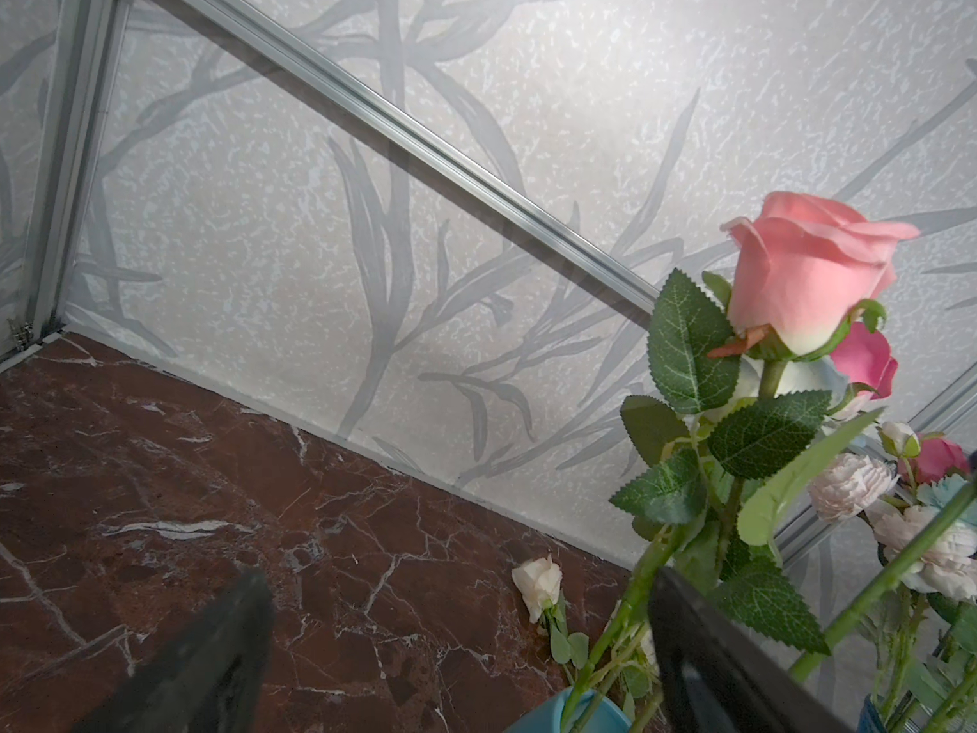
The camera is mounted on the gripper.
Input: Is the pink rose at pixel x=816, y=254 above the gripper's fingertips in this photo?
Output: Yes.
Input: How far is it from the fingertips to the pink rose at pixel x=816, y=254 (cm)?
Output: Looks like 16.2 centimeters.
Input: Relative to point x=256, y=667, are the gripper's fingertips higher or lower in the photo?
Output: In the photo, the gripper's fingertips appear higher than point x=256, y=667.
